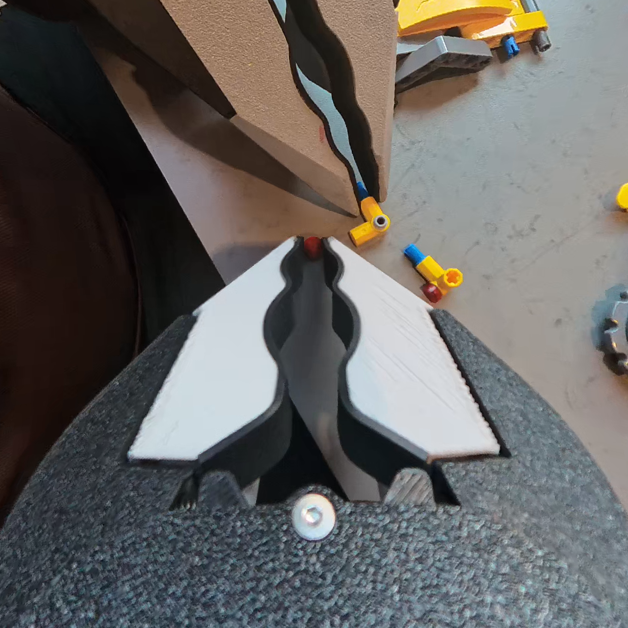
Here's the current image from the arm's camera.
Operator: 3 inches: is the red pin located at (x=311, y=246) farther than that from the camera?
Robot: yes
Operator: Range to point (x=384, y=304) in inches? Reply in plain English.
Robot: It's roughly 3.9 inches from the lens.
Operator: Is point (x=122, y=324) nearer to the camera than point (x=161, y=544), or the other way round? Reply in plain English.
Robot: Point (x=161, y=544) is nearer the lens.
